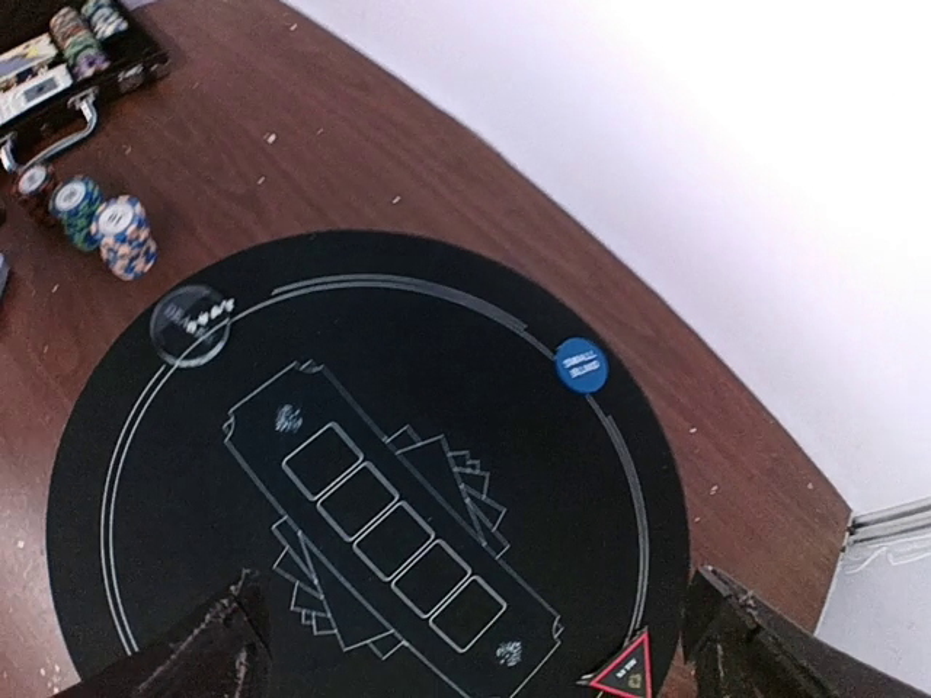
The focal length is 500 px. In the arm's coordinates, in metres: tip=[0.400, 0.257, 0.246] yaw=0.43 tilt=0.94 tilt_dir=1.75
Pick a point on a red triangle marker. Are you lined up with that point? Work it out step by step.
Red triangle marker: at (626, 676)
Where the gripper would land if lowered straight down: (367, 590)
Error right in the image ≈ 0.186 m
Error up in the image ≈ -0.074 m
Image right, in the arm's axes = (cos(yaw), sin(yaw)) = (cos(0.43), sin(0.43)) = (0.909, 0.417)
Image up, in the arm's axes = (-sin(yaw), cos(yaw)) = (-0.417, 0.909)
Move = error right × image right + error up × image up = 0.186 × (0.909, 0.417) + (-0.074) × (-0.417, 0.909) = (0.200, 0.010) m
Target = tip + move = (0.400, 0.257) + (0.200, 0.010) = (0.600, 0.267) m
Length of the move = √(0.200² + 0.010²) = 0.200 m
Lined up (within 0.02 m)? 0.200 ≥ 0.02, so no
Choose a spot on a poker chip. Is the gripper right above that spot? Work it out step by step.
Poker chip: at (76, 202)
Where the gripper would land if lowered straight down: (367, 590)
Error right in the image ≈ -0.258 m
Error up in the image ≈ 0.233 m
Image right, in the arm's axes = (cos(yaw), sin(yaw)) = (cos(0.43), sin(0.43)) = (0.909, 0.417)
Image up, in the arm's axes = (-sin(yaw), cos(yaw)) = (-0.417, 0.909)
Move = error right × image right + error up × image up = -0.258 × (0.909, 0.417) + 0.233 × (-0.417, 0.909) = (-0.332, 0.104) m
Target = tip + move = (0.400, 0.257) + (-0.332, 0.104) = (0.068, 0.361) m
Length of the move = √((-0.332)² + 0.104²) = 0.348 m
Lined up (within 0.02 m)? 0.348 ≥ 0.02, so no
